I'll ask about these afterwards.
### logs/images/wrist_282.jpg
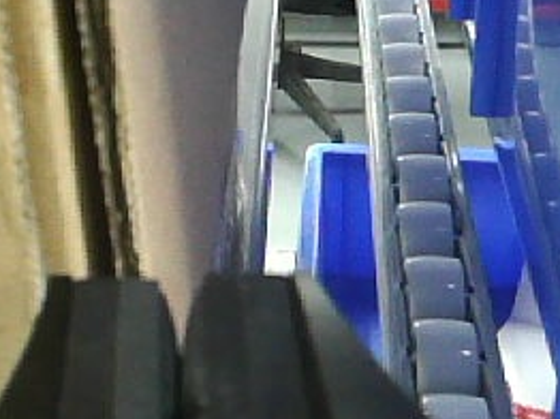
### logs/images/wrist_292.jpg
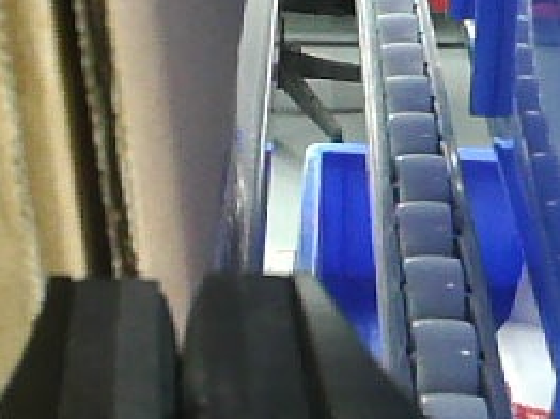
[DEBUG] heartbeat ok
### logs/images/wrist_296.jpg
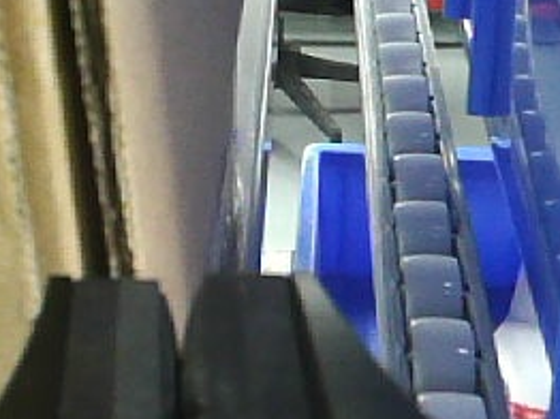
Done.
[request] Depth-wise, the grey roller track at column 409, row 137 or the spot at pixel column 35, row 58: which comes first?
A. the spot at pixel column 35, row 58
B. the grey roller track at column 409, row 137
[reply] A. the spot at pixel column 35, row 58
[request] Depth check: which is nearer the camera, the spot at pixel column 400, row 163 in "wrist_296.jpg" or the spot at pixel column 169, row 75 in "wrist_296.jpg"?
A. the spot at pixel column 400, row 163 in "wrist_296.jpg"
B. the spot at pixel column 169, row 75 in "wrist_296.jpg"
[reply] B. the spot at pixel column 169, row 75 in "wrist_296.jpg"
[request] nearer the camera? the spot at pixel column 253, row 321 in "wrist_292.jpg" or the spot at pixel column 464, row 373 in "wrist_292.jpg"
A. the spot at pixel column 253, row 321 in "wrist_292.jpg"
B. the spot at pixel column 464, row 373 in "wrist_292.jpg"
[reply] A. the spot at pixel column 253, row 321 in "wrist_292.jpg"
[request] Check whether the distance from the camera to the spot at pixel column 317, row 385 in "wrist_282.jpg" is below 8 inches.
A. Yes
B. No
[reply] A. Yes
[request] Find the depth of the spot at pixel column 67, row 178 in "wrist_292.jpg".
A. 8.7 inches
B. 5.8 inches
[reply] B. 5.8 inches
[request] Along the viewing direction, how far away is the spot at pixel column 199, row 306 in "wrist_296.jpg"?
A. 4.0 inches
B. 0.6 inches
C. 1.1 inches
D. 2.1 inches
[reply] A. 4.0 inches
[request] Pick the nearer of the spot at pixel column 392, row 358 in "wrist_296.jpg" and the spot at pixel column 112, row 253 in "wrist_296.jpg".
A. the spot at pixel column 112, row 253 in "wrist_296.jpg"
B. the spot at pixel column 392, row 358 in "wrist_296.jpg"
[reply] A. the spot at pixel column 112, row 253 in "wrist_296.jpg"
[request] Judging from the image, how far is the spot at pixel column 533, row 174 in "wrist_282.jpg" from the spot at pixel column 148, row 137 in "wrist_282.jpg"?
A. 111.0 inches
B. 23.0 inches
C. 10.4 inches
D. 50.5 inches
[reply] C. 10.4 inches
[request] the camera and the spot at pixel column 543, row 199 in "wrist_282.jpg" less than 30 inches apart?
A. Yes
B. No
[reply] A. Yes
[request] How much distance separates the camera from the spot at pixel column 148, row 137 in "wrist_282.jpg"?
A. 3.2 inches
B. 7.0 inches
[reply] B. 7.0 inches
